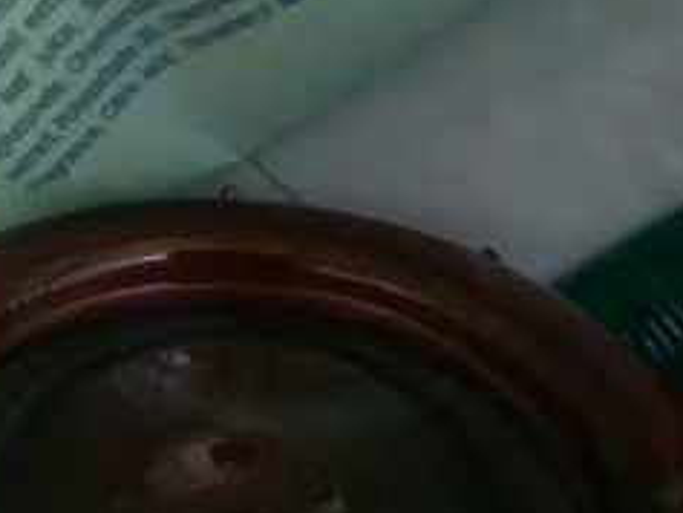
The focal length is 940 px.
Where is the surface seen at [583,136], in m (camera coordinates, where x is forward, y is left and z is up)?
(0.076, -0.018, 0.009)

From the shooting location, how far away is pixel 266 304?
7.3 centimetres

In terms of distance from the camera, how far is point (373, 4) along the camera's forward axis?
0.065 m

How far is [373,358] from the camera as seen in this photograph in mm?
74

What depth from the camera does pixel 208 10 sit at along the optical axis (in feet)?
0.206

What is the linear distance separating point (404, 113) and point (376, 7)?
0.011m

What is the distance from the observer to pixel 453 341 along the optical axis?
2.89 inches

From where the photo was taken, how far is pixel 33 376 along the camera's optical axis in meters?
0.070

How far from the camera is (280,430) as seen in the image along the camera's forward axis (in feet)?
0.240

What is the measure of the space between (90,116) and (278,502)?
0.032m

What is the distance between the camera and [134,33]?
6.3cm

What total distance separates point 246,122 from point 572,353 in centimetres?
3.0

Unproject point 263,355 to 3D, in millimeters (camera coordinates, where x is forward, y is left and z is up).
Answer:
(74, 6, -8)

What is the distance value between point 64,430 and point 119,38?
3.0cm

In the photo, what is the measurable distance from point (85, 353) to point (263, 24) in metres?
0.028

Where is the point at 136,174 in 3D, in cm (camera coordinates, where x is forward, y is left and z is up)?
(7.1, 1.6, 0.6)

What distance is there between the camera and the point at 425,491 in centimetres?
7.2
